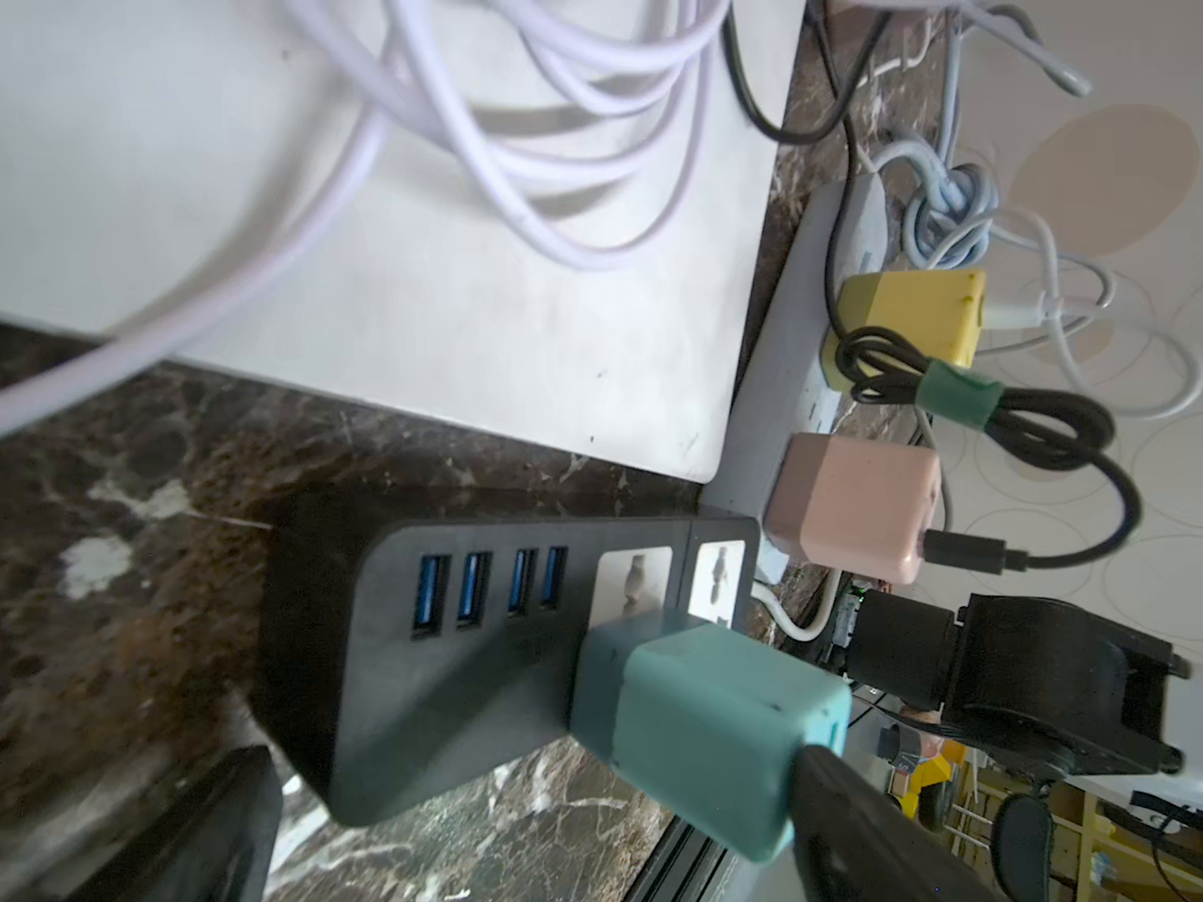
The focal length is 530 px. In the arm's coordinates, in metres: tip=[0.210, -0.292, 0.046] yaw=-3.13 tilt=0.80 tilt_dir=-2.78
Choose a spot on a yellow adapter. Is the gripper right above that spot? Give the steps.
Yellow adapter: pixel (924, 305)
Going straight down, the gripper lands at: (483, 741)
Offset right in the picture ≈ 0.190 m
Offset up in the picture ≈ 0.083 m
Picture right, in the arm's axes = (cos(yaw), sin(yaw)) = (cos(-3.13), sin(-3.13)) = (-1.000, -0.012)
Picture up, in the arm's axes = (-sin(yaw), cos(yaw)) = (0.012, -1.000)
Move = offset right * picture right + offset up * picture up = 0.190 * (-1.000, -0.012) + 0.083 * (0.012, -1.000) = (-0.189, -0.085) m
Target = tip + move = (0.210, -0.292) + (-0.189, -0.085) = (0.021, -0.377) m
Distance to move = sqrt((-0.189)^2 + (-0.085)^2) = 0.207 m
Lined up (within 0.02 m)? 0.207 >= 0.02, so no
